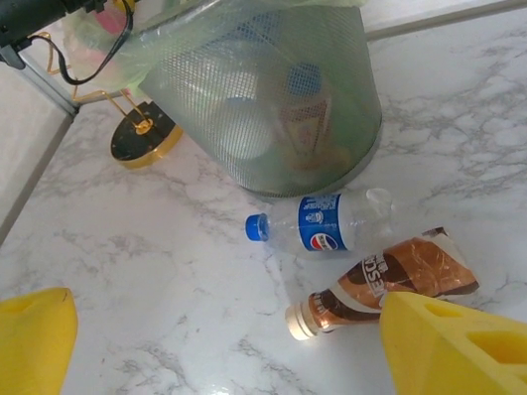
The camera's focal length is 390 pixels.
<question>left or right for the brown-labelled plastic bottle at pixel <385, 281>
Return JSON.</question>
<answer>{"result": "right"}</answer>
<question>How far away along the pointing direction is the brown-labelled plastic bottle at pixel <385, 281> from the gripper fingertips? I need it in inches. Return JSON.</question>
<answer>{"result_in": 7.1}</answer>
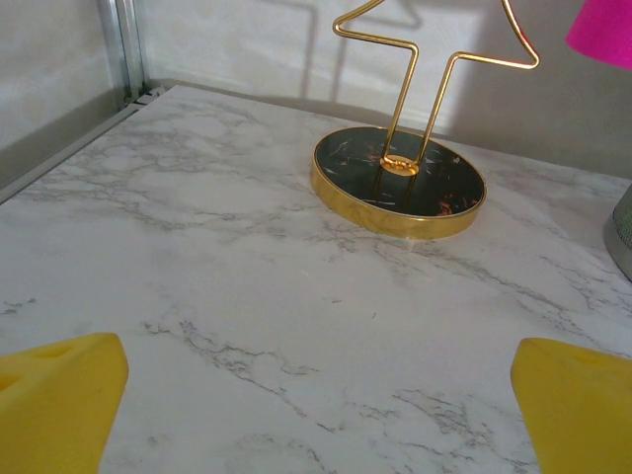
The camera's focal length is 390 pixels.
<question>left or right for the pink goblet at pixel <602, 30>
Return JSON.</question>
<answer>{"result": "right"}</answer>
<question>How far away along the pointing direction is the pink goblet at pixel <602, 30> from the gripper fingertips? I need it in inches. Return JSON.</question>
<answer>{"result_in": 7.5}</answer>
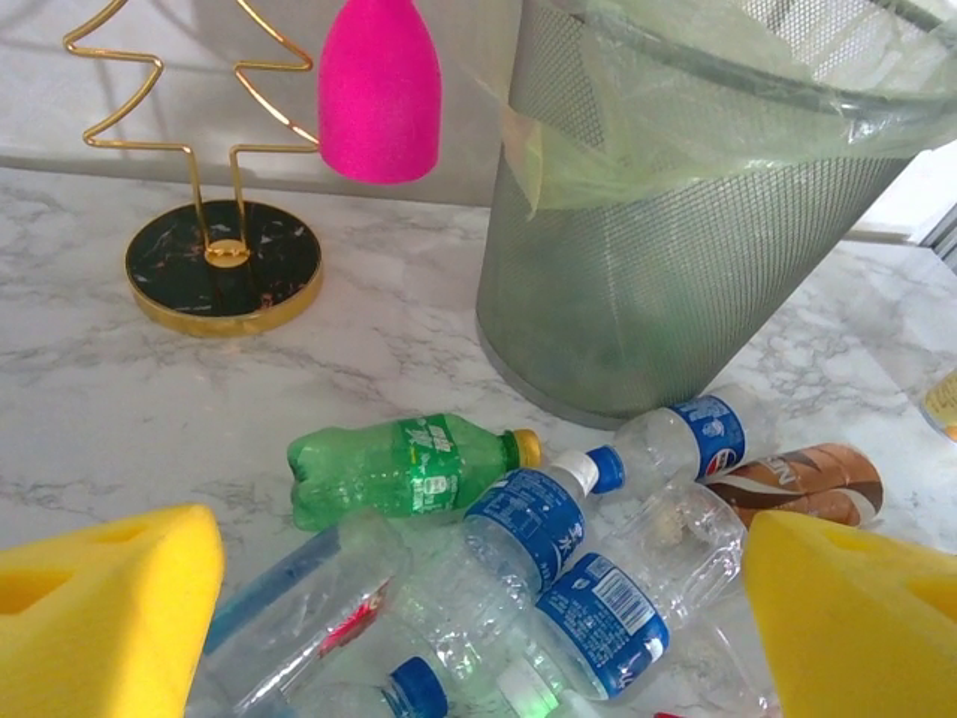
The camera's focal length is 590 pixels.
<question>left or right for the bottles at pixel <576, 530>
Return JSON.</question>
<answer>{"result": "right"}</answer>
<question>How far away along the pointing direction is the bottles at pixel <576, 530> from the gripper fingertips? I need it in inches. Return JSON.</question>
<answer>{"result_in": 7.2}</answer>
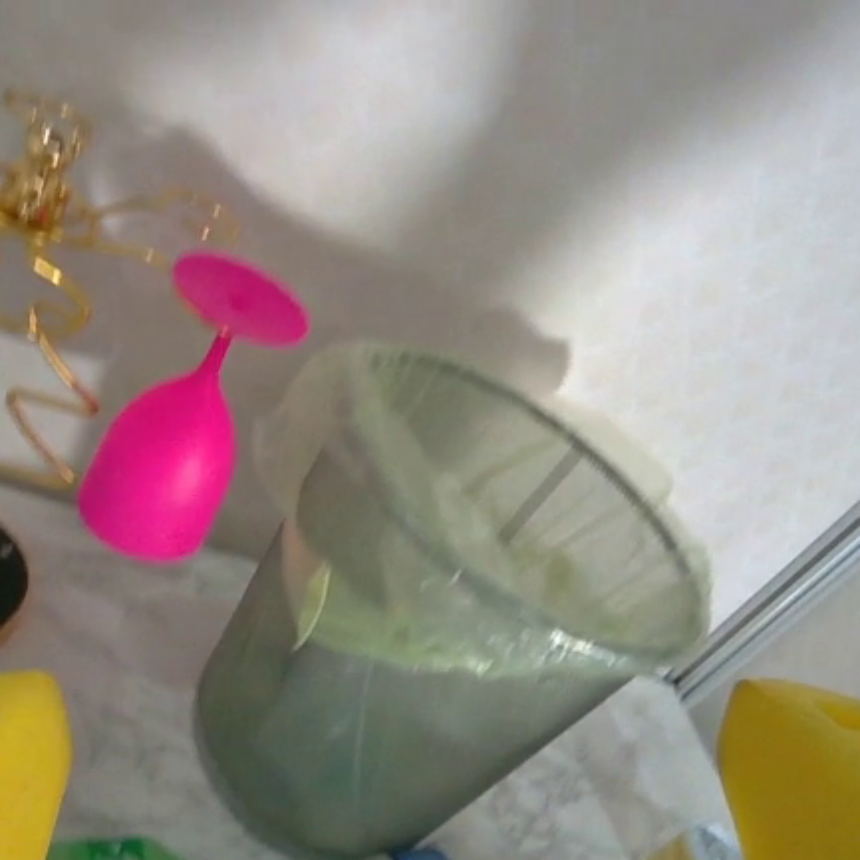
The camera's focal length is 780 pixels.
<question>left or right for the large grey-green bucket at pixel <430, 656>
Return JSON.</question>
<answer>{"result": "right"}</answer>
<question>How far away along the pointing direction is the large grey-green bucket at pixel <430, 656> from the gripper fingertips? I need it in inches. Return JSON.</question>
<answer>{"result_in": 8.9}</answer>
